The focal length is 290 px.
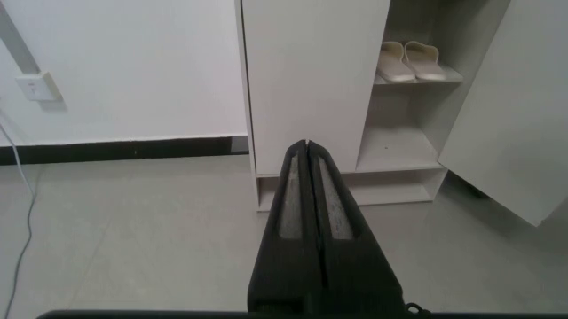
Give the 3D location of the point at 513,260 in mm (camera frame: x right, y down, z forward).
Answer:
(554, 237, 694)

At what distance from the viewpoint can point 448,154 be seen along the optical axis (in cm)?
70.0

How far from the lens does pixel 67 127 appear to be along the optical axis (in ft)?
2.872

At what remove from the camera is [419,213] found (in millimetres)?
797

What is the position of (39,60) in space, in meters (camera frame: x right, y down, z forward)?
(-0.627, -0.263, 0.748)

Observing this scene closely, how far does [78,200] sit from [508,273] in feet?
3.729

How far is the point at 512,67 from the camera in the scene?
0.530m

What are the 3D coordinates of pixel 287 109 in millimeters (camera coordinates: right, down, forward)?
(10, -106, 579)

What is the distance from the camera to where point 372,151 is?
77.6 centimetres

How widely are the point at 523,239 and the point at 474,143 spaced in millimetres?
324

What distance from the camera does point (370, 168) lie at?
723 millimetres

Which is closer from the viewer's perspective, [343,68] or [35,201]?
[343,68]

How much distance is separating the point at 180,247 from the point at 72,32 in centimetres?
59.3

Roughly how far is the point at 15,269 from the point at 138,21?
0.660m

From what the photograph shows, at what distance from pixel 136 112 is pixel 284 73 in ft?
1.796

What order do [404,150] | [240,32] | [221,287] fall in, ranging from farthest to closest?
1. [404,150]
2. [221,287]
3. [240,32]

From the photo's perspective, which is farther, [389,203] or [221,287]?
[389,203]

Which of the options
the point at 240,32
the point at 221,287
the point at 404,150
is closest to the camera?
the point at 240,32

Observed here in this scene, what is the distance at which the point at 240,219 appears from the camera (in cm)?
78.5

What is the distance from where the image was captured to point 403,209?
809 mm

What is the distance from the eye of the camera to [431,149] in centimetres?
77.9

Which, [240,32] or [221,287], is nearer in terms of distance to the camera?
[240,32]

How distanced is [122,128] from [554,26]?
1023 mm
